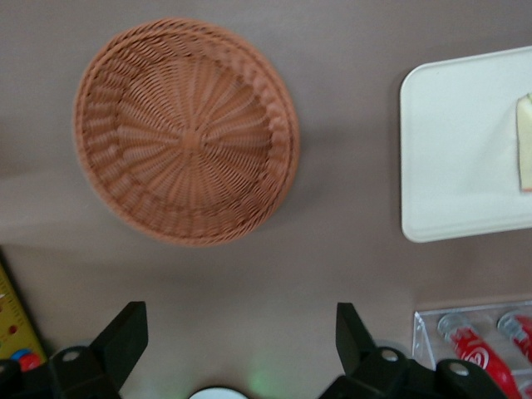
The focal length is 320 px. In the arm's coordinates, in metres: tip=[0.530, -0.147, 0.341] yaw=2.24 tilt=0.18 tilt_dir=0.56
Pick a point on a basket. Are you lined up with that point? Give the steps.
Basket: at (187, 133)
Going straight down, the gripper lands at: (262, 164)
Offset right in the picture ≈ -0.106 m
Offset up in the picture ≈ 0.045 m
Picture right, in the arm's axes = (cos(yaw), sin(yaw)) = (cos(2.24), sin(2.24)) = (-0.620, 0.784)
Picture up, in the arm's axes = (-sin(yaw), cos(yaw)) = (-0.784, -0.620)
Move = offset right · picture right + offset up · picture up = -0.106 · (-0.620, 0.784) + 0.045 · (-0.784, -0.620) = (0.030, -0.111) m
New position = tip + move = (0.530, -0.147) + (0.030, -0.111) = (0.560, -0.258) m
Length of the move = √(0.030² + (-0.111)²) = 0.115 m
Lined up (within 0.02 m)? 0.115 ≥ 0.02, so no
